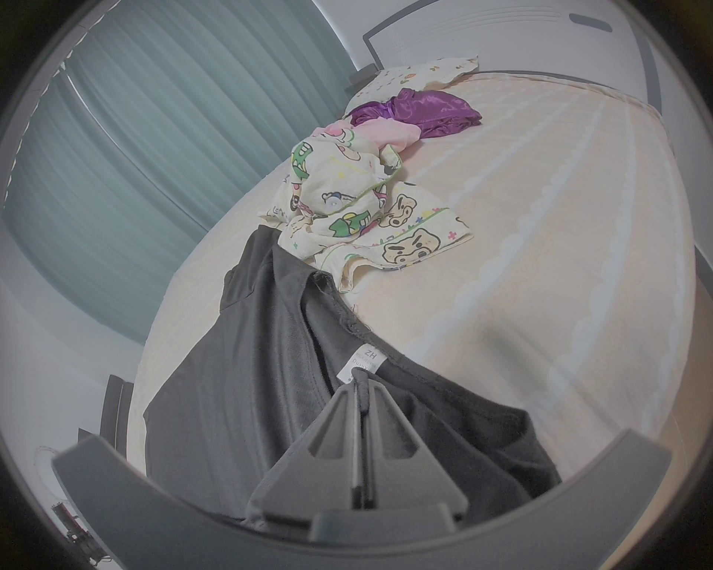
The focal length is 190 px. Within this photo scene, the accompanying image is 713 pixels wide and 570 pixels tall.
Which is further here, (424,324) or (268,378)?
(268,378)

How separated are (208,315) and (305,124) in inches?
59.48

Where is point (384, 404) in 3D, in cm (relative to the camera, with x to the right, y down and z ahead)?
(1.2, 4.9, 7.1)

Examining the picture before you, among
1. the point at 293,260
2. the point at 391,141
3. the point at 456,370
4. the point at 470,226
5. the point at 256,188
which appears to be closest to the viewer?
the point at 456,370

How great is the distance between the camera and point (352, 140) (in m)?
0.202

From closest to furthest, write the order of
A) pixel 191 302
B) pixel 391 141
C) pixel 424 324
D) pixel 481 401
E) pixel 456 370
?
pixel 481 401 < pixel 456 370 < pixel 424 324 < pixel 391 141 < pixel 191 302

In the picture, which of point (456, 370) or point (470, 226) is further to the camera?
point (470, 226)

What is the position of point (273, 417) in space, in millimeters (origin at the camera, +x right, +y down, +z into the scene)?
(-66, 105, 128)

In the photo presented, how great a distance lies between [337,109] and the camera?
3.876ft

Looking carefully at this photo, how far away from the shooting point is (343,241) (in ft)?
0.670

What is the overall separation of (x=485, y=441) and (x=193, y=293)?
25.53 inches

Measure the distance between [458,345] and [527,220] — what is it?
12.3 centimetres

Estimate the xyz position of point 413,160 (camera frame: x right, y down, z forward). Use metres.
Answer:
(0.088, -0.194, 0.260)

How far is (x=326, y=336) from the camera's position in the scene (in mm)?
143

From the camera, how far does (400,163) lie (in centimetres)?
22.4

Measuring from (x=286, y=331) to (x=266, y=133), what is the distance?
1534 millimetres

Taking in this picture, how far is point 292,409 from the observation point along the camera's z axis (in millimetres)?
123

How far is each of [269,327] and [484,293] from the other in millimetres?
198

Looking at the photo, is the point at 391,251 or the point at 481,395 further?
the point at 391,251

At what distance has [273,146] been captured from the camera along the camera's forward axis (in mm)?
1143

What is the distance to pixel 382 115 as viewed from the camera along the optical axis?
0.992 ft

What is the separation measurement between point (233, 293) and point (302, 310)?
0.594 ft

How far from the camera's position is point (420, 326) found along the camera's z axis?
12.8cm
